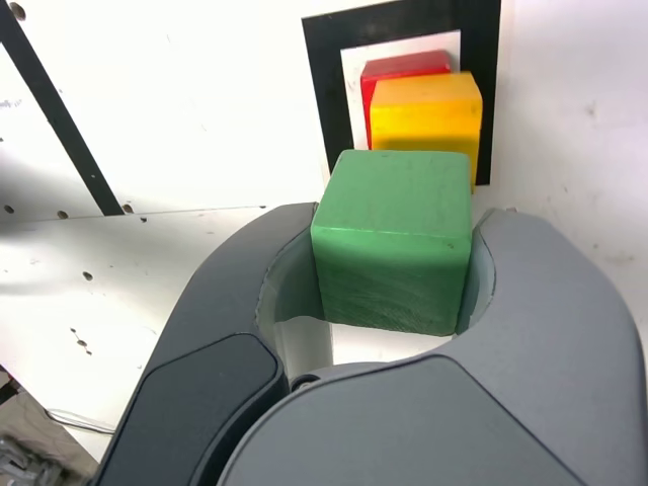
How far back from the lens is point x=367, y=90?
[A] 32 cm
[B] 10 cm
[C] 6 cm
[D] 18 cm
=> D
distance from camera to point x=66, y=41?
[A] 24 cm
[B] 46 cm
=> A
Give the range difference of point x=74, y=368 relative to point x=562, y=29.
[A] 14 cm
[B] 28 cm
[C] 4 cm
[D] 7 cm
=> B
